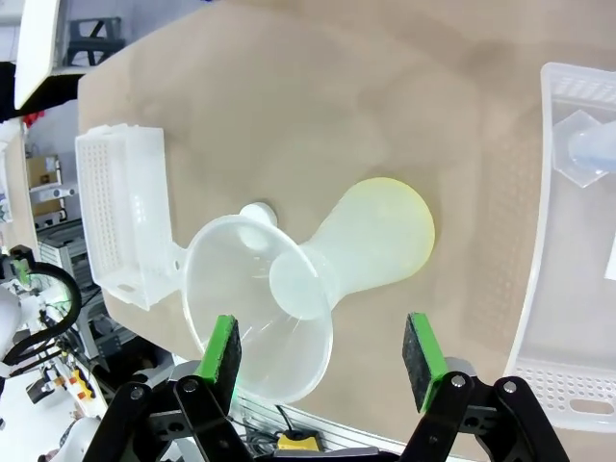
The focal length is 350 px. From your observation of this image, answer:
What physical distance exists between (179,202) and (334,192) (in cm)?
26.4

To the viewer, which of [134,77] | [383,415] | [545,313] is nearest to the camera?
[545,313]

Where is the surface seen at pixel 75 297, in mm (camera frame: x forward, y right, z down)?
(491, -400, 104)

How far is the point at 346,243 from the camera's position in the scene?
0.224 metres

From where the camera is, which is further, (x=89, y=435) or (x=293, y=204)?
(x=89, y=435)

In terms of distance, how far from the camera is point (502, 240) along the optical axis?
0.290 metres

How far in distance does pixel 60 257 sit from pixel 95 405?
2.680 ft

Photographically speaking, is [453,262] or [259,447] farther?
[259,447]

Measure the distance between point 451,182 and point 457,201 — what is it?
19mm

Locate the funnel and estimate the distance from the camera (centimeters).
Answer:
(256, 309), 21.6 centimeters

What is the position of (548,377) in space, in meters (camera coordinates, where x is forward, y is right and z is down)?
(0.273, 0.240, 0.143)

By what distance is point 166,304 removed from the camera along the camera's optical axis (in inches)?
23.50

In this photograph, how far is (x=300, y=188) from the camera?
15.33 inches

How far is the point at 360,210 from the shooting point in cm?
26.6

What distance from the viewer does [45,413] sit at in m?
2.673

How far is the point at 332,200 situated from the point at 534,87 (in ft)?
0.778

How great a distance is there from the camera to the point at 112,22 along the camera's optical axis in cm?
170.6

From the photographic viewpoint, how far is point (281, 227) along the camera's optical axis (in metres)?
0.416
